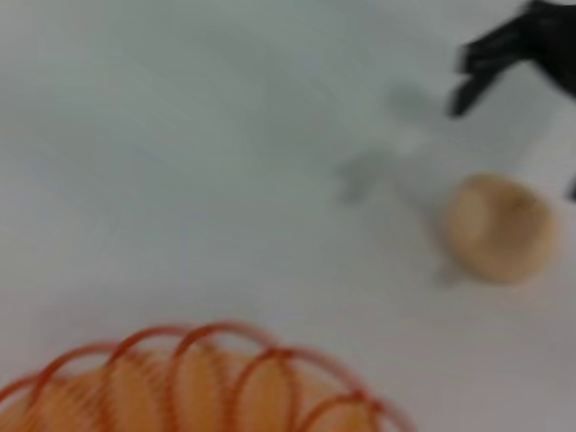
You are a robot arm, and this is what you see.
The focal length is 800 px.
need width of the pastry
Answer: 6.7 cm
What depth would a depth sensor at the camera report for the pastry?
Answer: 47.1 cm
